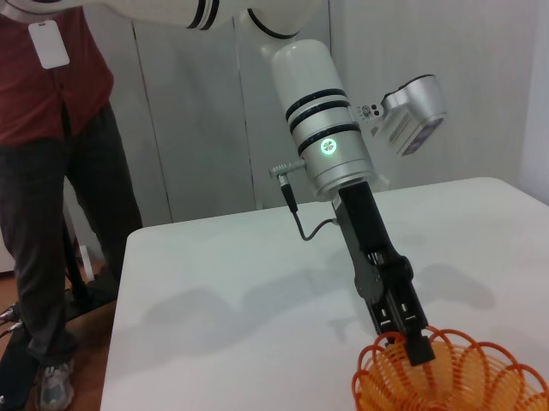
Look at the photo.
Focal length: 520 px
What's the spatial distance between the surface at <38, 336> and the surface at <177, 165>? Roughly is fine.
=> Approx. 0.8 metres
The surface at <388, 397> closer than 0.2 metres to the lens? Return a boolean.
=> False
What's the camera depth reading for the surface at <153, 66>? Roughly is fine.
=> Approx. 1.9 metres
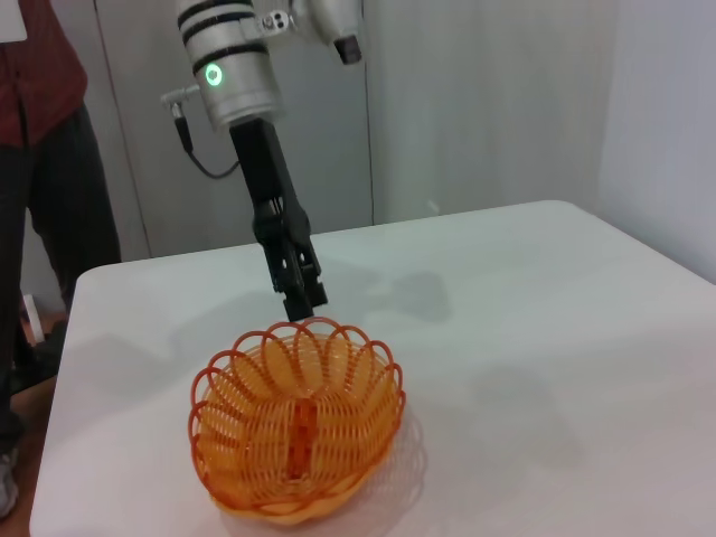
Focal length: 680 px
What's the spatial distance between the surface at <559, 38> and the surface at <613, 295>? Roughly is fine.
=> Approx. 0.4 metres
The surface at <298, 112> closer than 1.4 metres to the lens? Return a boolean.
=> False
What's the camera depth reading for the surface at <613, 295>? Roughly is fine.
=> Approx. 0.7 metres
